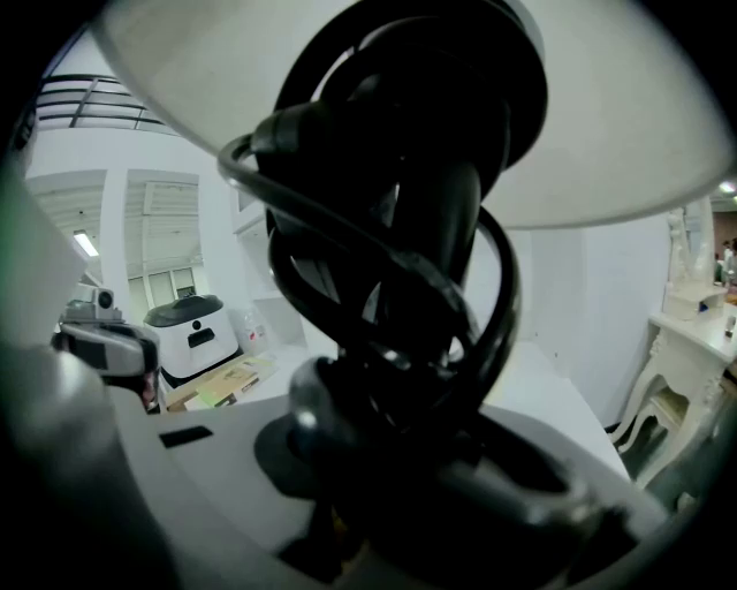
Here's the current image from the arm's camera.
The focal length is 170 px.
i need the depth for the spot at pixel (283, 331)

71.9 centimeters

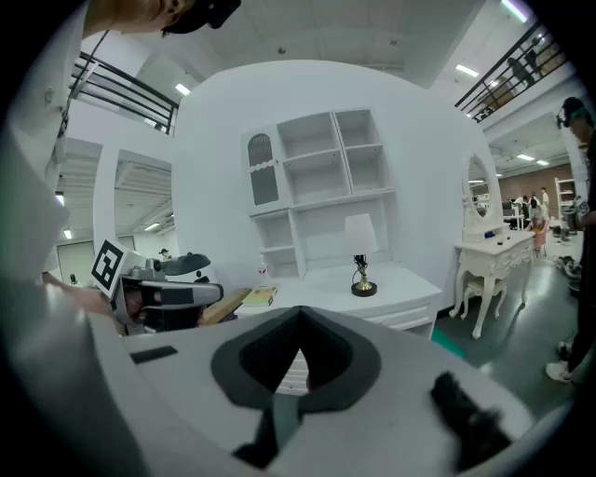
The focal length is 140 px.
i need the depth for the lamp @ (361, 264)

64.8 centimeters

